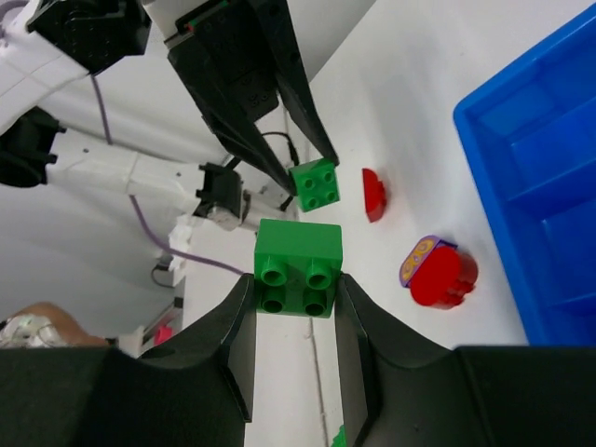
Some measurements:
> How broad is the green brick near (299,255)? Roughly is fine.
0.03 meters
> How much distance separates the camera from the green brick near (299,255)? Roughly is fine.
0.13 meters
